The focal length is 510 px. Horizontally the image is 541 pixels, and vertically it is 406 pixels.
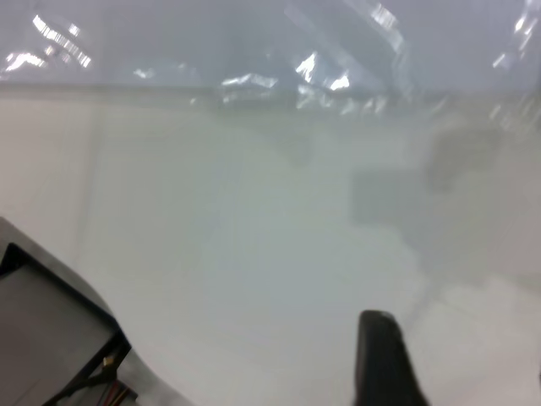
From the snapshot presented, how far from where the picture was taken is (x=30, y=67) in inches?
8.21

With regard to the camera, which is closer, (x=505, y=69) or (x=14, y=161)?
(x=505, y=69)

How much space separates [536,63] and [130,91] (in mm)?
138

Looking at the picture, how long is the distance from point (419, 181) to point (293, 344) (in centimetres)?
9.3

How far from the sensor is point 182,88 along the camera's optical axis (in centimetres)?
18.9

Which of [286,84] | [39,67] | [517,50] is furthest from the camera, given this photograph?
[39,67]

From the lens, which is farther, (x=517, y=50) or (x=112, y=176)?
(x=112, y=176)

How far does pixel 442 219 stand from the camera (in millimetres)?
178

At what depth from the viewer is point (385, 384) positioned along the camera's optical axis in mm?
93

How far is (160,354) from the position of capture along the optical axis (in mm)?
255

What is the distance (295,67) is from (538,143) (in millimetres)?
79

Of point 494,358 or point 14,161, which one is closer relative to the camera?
point 494,358

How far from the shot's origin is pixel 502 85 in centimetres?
15.4

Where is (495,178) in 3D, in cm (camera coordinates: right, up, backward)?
(7.4, 0.9, -16.6)

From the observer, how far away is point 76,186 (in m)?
0.23

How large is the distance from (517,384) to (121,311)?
17.5cm

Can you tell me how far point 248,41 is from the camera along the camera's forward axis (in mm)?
174

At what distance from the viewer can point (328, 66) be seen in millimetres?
168

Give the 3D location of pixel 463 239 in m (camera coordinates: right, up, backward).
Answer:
(0.068, -0.011, -0.178)

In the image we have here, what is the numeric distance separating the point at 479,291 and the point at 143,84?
144 mm

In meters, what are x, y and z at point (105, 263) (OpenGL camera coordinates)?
(-0.075, -0.026, -0.241)

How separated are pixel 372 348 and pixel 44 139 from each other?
0.17m

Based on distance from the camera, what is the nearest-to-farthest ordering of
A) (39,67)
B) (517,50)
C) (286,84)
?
(517,50) < (286,84) < (39,67)
